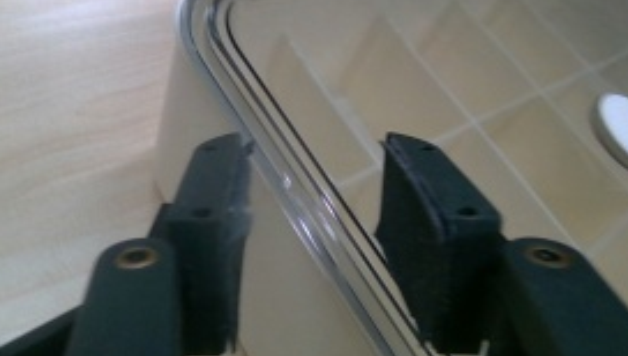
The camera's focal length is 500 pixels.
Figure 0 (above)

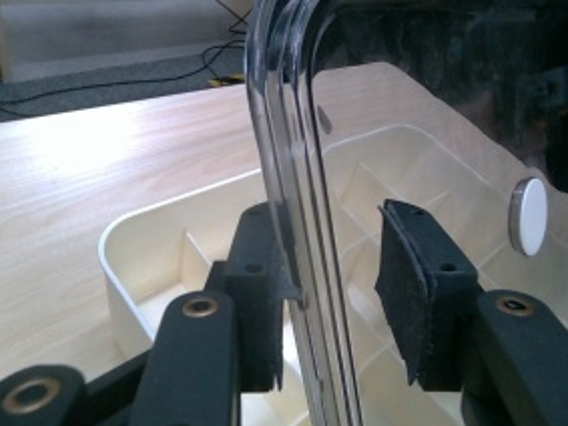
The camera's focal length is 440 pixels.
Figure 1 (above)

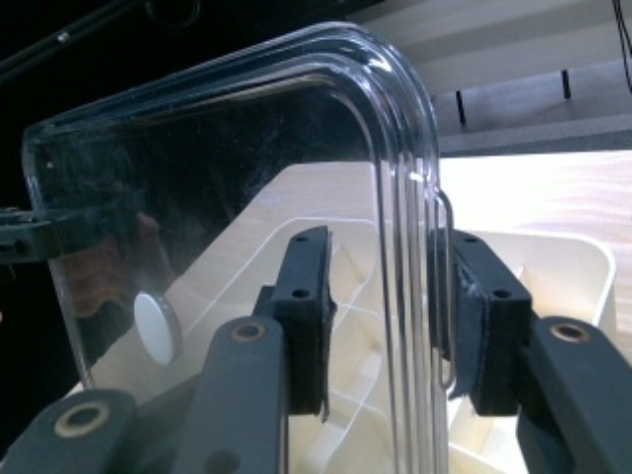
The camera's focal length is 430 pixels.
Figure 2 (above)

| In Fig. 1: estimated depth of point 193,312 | 7.0 centimetres. |
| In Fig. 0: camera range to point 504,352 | 7.4 centimetres. |
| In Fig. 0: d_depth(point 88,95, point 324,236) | 8.3 centimetres. |
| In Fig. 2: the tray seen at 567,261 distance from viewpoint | 24.9 centimetres. |
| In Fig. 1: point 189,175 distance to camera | 37.4 centimetres. |
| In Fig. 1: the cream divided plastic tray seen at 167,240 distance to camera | 26.3 centimetres. |
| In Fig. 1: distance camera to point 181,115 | 42.9 centimetres. |
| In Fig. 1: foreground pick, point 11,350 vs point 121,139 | Point 11,350. |
